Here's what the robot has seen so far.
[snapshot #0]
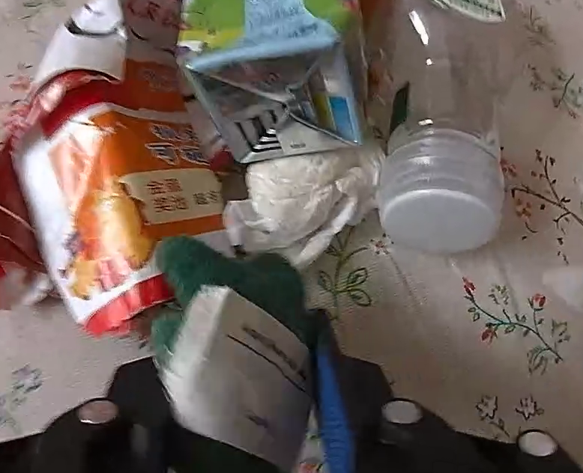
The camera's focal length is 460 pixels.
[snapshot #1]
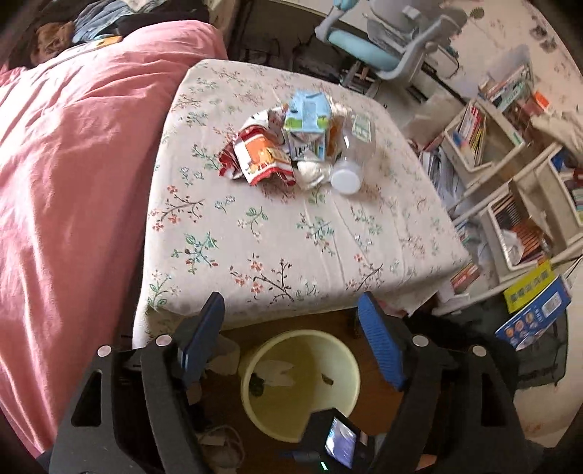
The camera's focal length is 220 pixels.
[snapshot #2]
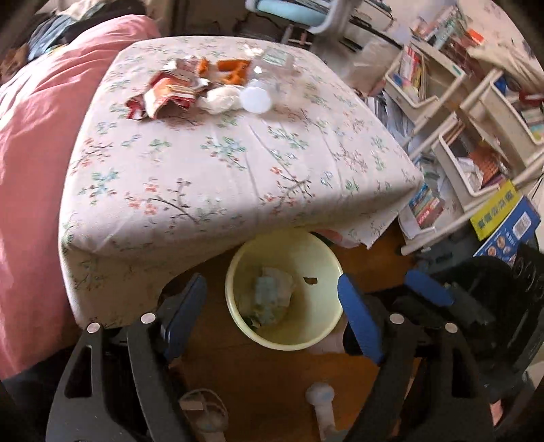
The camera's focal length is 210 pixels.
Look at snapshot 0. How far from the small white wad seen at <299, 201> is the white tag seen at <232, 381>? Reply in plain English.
~7.0 centimeters

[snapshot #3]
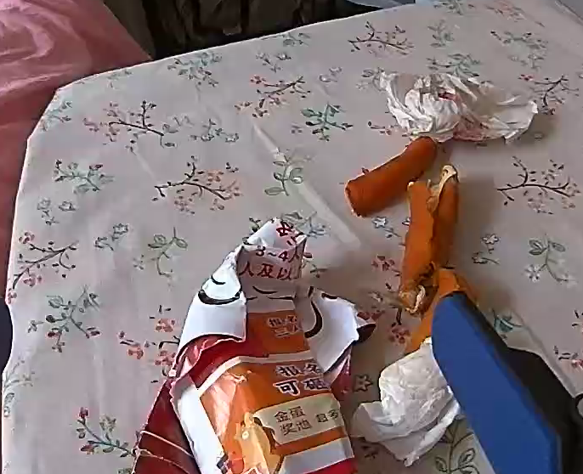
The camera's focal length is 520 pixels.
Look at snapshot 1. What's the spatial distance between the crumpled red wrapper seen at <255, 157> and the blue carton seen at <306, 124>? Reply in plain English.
The distance is about 8.6 centimeters.

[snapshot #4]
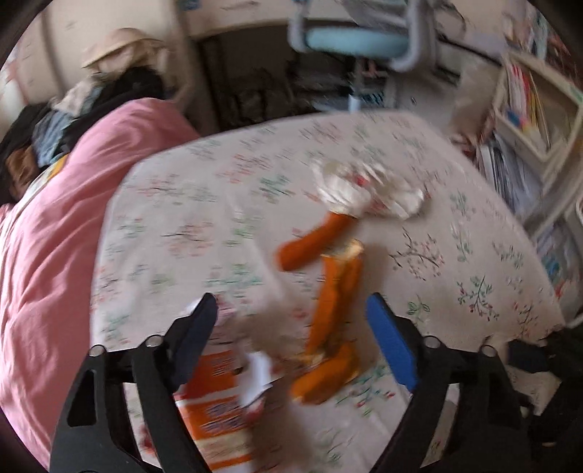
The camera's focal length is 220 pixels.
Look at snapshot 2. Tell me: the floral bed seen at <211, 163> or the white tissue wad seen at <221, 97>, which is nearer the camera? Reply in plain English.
The floral bed is closer.

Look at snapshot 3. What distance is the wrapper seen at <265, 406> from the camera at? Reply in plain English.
Approximately 19.1 centimeters.

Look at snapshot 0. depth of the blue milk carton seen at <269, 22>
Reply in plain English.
The depth is 11.7 centimeters.

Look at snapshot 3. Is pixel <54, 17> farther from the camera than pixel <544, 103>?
Yep

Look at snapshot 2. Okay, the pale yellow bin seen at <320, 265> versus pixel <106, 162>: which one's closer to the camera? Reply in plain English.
Pixel <106, 162>, I think.

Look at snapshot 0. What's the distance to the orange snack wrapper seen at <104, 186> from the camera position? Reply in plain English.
Approximately 11.8 centimeters.

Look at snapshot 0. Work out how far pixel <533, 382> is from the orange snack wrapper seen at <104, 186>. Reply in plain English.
Around 15.9 centimeters.

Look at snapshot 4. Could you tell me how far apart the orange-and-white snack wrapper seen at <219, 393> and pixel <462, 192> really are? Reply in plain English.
Roughly 31.1 centimeters.

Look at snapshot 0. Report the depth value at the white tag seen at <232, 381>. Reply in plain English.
It's about 8.9 centimeters away.

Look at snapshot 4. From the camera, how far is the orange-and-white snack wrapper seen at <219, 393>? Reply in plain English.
About 11.0 centimeters from the camera.

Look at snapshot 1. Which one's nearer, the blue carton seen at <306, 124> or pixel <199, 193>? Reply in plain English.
Pixel <199, 193> sits closer.

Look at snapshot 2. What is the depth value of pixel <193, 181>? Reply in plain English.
Its depth is about 17.0 centimeters.

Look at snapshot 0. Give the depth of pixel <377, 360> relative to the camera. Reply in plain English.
14.5 centimeters, roughly.

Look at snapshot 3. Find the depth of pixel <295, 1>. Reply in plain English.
I'd say 125.4 centimeters.

